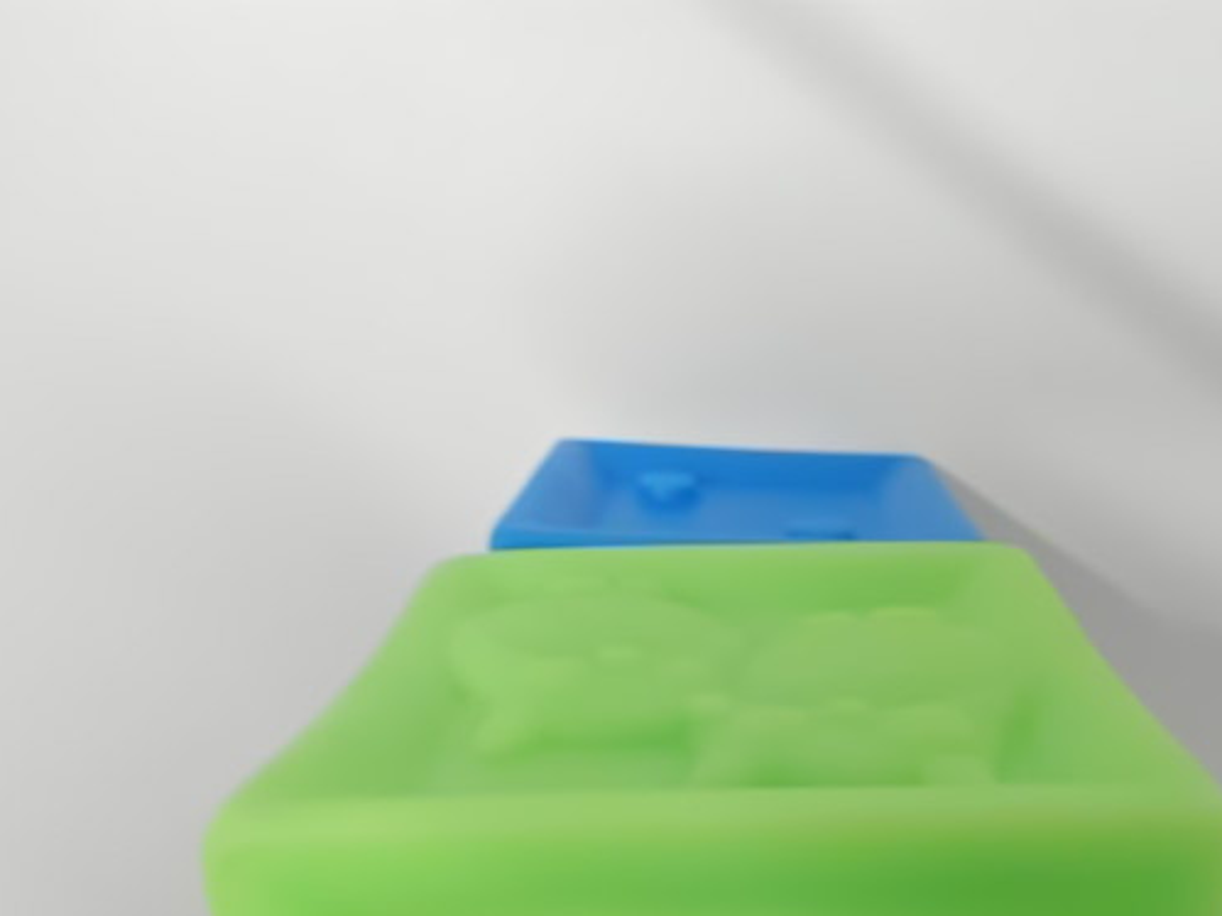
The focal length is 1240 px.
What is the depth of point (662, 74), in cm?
15.9
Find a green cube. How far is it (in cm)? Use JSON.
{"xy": [682, 858], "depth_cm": 7.3}
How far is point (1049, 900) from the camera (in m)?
0.07
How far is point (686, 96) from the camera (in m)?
0.16
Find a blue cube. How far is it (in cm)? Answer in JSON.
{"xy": [601, 491], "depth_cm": 15.6}
